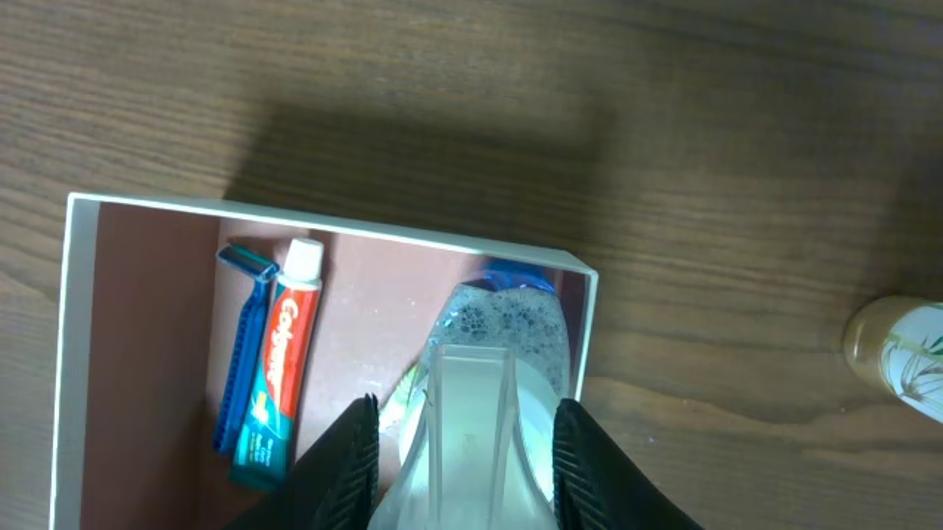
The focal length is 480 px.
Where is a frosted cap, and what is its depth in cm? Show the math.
Position in the image: (305, 251)
Edge pixels: (300, 279), (308, 239)
Size in the image = √((308 - 300)² + (279 - 239)²) = 41 px
Real size ≈ 2.1 cm
Depth = focal length × real size / size in the image = 480 × 2.1 / 41 = 24.6 cm
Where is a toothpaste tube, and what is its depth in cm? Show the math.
Position in the image: (260, 458)
Edge pixels: (260, 358), (303, 368)
Size in the image = √((303 - 260)² + (368 - 358)²) = 44 px
Real size ≈ 2.2 cm
Depth = focal length × real size / size in the image = 480 × 2.2 / 44 = 24.0 cm
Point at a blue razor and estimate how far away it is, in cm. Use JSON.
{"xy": [233, 255], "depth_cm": 25.1}
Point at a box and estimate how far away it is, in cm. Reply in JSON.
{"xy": [152, 301], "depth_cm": 21.3}
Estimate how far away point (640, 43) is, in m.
0.233
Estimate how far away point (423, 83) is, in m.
0.244
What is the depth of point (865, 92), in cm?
22.5
